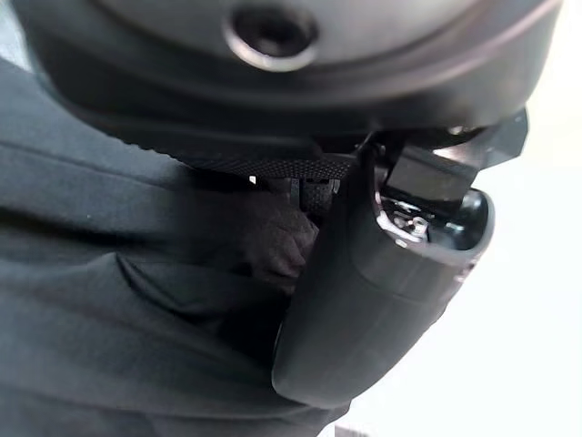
Query: Order the spot at pixel (60, 330) and the spot at pixel (196, 142) by distance to the camera: which is closest?
Result: the spot at pixel (196, 142)
Query: Please tell me the depth of the spot at pixel (139, 117) as seen from the camera.
Result: 6.4 cm
Query: Give the depth of the spot at pixel (49, 408) relative to the camera.
Result: 9.8 cm
Query: Report the depth value at the spot at pixel (449, 95).
Result: 5.5 cm
Query: How far is the spot at pixel (226, 163) from me, looking through this camera?
Result: 9.7 cm
Query: Q: distance between the spot at pixel (226, 163) and the spot at pixel (196, 142)?
Result: 2.5 cm
Query: What's the z-distance of the spot at pixel (8, 399) from the camera?
Result: 9.4 cm
